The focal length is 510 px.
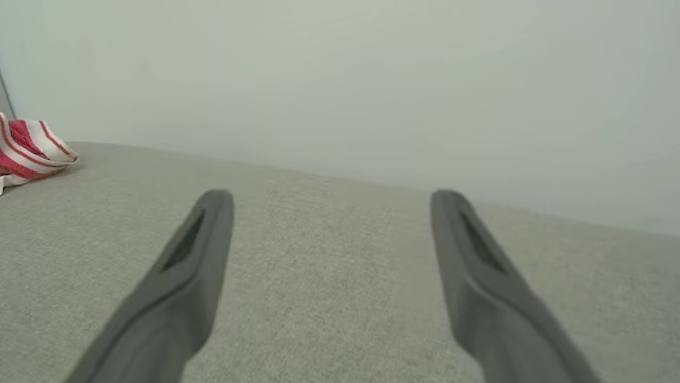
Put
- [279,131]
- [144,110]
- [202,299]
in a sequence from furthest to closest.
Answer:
[144,110] → [279,131] → [202,299]

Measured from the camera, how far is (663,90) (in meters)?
0.499

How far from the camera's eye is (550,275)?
330 mm

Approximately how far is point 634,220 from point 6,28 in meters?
1.072

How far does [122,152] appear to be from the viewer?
1.948 ft

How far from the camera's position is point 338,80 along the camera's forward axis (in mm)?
650

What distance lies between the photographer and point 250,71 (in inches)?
27.84

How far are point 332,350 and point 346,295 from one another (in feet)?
0.153

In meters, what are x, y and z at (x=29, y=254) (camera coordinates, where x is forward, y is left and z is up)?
(0.382, 0.243, -0.049)

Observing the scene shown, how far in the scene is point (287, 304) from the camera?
31.2cm

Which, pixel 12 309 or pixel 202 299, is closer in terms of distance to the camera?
pixel 202 299

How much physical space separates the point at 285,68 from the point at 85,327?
1.500 ft

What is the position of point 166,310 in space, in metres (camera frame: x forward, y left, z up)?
(0.079, 0.027, -0.019)

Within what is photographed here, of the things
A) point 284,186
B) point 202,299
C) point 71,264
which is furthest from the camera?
point 284,186

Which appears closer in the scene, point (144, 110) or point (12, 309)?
point (12, 309)

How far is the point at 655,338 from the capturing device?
10.84 inches

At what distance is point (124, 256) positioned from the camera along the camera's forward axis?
1.214 ft

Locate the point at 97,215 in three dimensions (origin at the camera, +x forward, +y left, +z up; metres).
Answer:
(0.435, 0.214, -0.021)

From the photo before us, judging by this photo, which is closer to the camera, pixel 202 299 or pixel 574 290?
pixel 202 299

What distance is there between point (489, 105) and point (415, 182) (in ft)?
0.468

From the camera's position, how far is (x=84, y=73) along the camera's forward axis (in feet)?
2.834

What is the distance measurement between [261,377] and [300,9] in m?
0.494

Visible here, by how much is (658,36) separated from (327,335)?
43.5 cm
